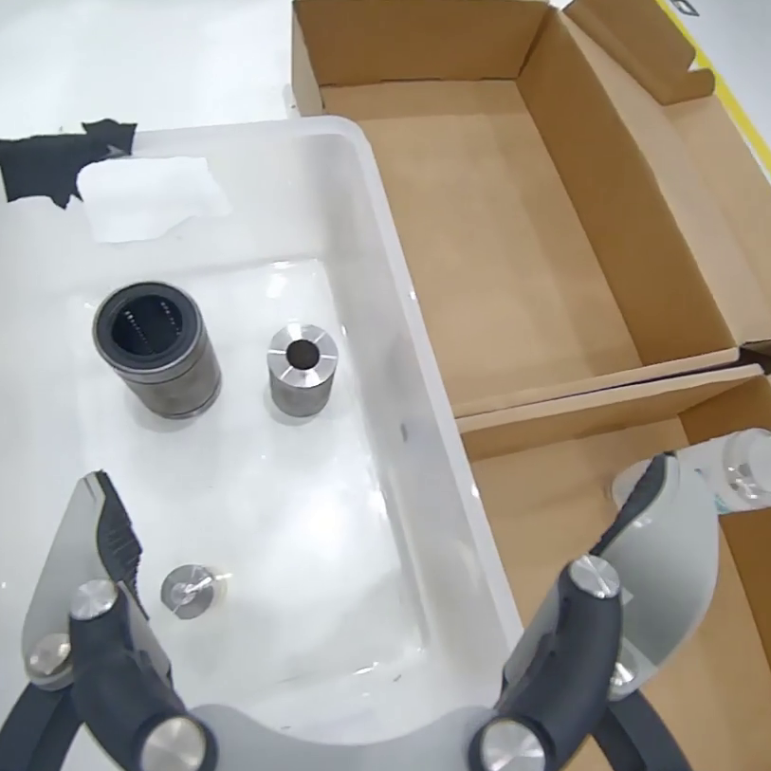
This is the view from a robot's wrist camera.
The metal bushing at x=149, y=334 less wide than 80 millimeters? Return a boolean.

True

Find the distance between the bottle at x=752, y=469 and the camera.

About 20.7 centimeters

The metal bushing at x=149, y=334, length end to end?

About 7.7 centimeters

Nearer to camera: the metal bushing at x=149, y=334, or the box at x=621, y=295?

The metal bushing

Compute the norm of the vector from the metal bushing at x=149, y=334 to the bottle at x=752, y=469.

About 32.0 centimeters

